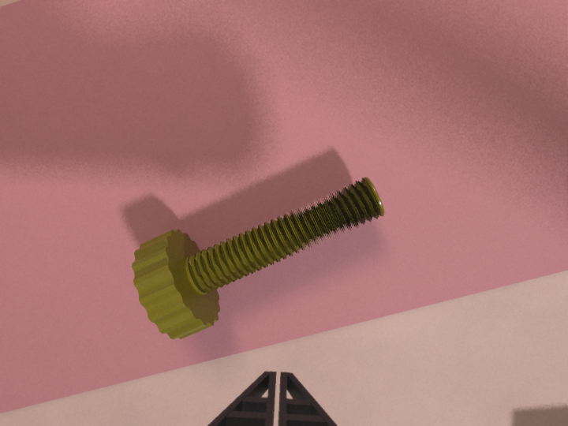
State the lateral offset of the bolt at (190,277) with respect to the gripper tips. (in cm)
4.1 cm left
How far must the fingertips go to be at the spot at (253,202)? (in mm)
about 103 mm
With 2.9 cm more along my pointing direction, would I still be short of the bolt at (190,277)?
yes
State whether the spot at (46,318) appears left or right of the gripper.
left
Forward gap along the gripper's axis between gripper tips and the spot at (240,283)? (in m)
about 0.096 m
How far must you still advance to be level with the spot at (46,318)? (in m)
about 0.095 m
